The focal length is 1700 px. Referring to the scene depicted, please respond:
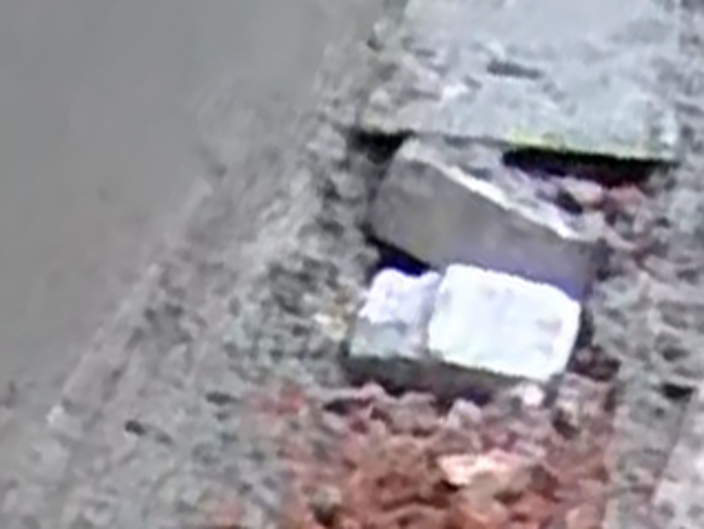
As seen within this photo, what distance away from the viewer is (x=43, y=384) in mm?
833

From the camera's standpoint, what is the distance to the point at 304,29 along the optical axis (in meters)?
1.431

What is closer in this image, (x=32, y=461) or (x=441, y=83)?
(x=32, y=461)

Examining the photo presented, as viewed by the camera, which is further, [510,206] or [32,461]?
[510,206]

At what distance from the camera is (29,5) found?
2.643ft

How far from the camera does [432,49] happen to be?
1564mm

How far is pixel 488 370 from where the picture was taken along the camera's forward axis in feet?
3.921

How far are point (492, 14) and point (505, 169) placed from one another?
0.972ft

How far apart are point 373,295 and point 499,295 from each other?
109 millimetres

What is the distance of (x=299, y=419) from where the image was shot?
3.635 feet

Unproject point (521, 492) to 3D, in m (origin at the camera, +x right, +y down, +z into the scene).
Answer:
(0.101, 0.136, 1.009)

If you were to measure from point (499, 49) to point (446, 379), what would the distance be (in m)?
0.485

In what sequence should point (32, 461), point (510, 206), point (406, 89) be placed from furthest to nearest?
point (406, 89) → point (510, 206) → point (32, 461)

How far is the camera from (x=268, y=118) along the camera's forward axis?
1301mm

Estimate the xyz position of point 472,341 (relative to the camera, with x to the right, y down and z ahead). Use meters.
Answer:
(0.086, 0.055, 1.217)

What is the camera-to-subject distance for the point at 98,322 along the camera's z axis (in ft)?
3.021

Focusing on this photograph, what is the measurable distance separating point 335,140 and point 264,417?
0.401 meters

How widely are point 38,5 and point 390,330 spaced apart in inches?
19.71

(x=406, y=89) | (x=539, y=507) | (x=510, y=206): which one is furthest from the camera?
(x=406, y=89)

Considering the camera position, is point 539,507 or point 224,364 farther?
point 224,364

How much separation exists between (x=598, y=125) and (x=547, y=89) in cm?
8.0

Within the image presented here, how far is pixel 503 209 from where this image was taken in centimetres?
137.6

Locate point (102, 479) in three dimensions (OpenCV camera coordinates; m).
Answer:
(-0.132, 0.115, 0.923)
